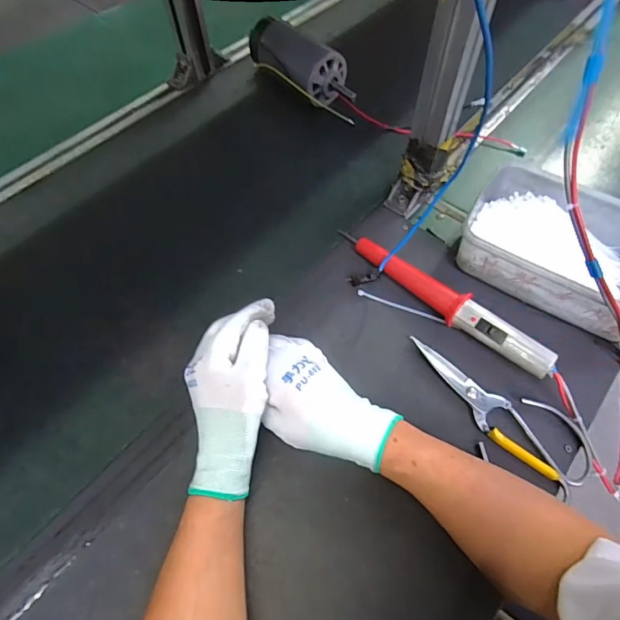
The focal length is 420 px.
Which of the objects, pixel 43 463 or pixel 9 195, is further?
pixel 9 195

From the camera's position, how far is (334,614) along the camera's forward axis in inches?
13.75

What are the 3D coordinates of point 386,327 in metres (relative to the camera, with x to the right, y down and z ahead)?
(0.088, 0.020, 0.478)

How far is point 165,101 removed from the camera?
709mm

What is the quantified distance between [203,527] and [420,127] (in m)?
0.478

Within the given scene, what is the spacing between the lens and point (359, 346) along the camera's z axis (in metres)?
0.470

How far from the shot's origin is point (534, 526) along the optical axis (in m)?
0.315

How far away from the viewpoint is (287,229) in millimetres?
566

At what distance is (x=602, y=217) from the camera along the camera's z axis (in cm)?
50.1

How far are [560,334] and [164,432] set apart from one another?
1.460 ft

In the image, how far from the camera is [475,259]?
0.480 meters

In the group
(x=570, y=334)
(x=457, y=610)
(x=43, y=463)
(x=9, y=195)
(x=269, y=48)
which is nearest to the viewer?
(x=457, y=610)

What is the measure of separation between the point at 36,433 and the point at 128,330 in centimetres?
13.6

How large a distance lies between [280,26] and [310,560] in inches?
29.31

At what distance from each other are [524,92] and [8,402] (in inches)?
34.58

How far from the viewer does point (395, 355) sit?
1.515 feet

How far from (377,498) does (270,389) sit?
14.7 centimetres

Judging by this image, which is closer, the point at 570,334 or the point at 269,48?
the point at 570,334

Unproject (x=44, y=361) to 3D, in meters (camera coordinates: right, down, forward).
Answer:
(-0.305, 0.060, 0.490)

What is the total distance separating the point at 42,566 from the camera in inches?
14.50

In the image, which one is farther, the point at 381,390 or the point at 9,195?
the point at 9,195

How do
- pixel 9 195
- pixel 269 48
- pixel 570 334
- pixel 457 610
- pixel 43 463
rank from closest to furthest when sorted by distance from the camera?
pixel 457 610
pixel 43 463
pixel 570 334
pixel 9 195
pixel 269 48

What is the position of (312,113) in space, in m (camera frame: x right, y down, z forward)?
(0.005, -0.319, 0.684)
